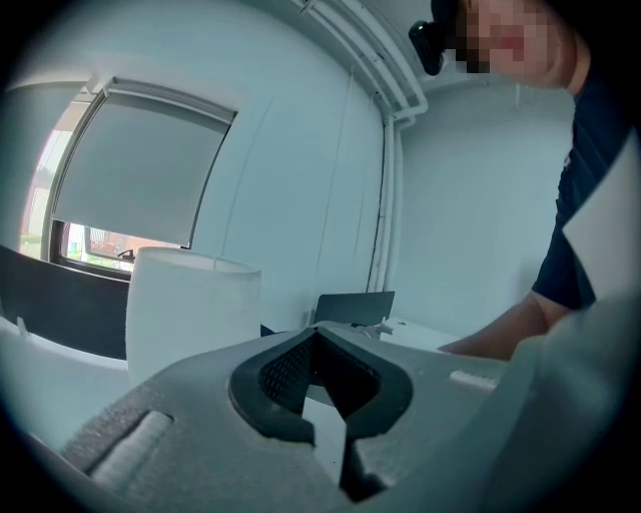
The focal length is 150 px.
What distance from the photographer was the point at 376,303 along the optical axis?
2.914ft

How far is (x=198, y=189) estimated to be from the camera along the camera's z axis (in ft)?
1.60

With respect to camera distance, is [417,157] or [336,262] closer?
[336,262]

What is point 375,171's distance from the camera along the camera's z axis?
40.88 inches

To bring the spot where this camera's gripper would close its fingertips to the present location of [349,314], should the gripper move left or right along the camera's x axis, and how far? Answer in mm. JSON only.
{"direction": "right", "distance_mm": 138}

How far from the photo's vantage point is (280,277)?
61.7 cm

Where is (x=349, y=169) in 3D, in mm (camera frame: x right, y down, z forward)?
(175, -521, 840)

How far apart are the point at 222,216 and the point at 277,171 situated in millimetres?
289

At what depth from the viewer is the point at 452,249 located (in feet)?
2.93

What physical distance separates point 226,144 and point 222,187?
16.4 cm

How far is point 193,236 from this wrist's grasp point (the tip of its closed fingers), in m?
0.50

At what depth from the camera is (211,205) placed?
0.41 metres

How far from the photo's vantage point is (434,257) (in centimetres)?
97.0

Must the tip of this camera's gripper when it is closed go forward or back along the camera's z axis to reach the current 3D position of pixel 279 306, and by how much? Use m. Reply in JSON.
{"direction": "forward", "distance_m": 0.514}

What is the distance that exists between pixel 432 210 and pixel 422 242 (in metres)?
0.28

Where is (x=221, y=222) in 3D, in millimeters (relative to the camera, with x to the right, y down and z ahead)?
(-326, -108, 444)

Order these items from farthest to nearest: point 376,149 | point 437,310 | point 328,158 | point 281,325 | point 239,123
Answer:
point 376,149, point 437,310, point 328,158, point 281,325, point 239,123

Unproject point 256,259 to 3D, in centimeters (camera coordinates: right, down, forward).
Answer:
(-23.8, 1.4, 54.2)

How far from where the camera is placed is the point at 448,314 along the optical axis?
84.6cm

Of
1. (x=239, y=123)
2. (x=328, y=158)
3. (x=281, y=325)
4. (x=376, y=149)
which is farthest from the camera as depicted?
(x=376, y=149)

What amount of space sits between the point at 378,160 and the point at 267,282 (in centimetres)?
120.8

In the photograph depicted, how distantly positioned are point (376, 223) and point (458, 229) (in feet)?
2.07

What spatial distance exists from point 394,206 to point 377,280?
61.7 centimetres

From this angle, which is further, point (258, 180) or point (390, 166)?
point (390, 166)

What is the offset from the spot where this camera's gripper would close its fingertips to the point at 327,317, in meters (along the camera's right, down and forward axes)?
(0.022, 0.222, 0.533)

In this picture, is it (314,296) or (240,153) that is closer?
(240,153)

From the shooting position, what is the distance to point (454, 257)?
879 mm
